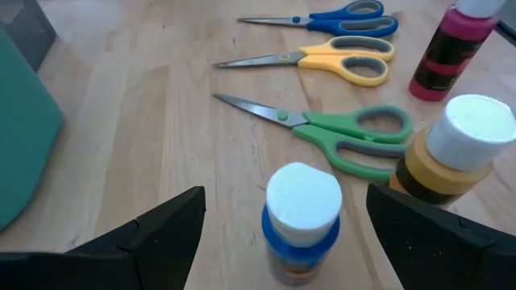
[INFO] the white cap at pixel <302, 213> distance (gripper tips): 0.8 in
